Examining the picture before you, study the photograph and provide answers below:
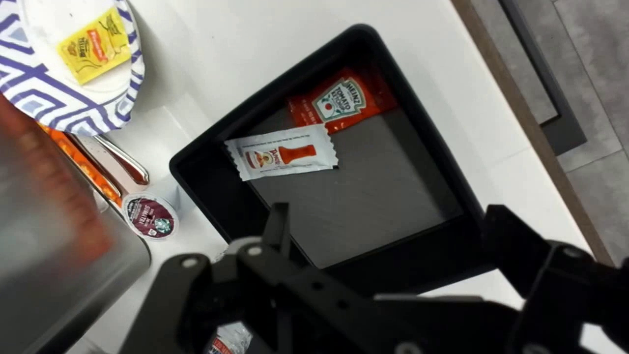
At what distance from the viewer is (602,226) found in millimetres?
1120

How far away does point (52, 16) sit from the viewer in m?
0.280

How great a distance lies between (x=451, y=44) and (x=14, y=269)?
35.1cm

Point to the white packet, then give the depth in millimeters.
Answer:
(282, 152), 275 millimeters

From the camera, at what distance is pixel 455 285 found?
1.011 ft

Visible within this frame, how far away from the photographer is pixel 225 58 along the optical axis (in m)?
0.263

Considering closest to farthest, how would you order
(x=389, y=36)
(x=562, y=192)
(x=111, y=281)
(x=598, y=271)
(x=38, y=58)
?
(x=598, y=271) < (x=389, y=36) < (x=562, y=192) < (x=38, y=58) < (x=111, y=281)

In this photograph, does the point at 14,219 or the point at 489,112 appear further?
the point at 14,219

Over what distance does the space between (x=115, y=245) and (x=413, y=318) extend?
350 mm

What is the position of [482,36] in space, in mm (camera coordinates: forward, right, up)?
(225, 103, 88)

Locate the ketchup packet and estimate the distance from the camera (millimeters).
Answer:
[339, 100], 245 millimeters

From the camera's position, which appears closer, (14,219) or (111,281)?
(14,219)

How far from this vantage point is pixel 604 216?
43.41 inches

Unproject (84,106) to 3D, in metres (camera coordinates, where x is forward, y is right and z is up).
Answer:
(0.292, -0.188, 0.058)

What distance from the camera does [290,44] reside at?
247mm

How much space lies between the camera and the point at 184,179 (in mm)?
277

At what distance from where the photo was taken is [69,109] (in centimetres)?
28.9

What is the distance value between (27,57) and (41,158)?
0.310ft

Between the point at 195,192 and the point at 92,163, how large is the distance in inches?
4.74
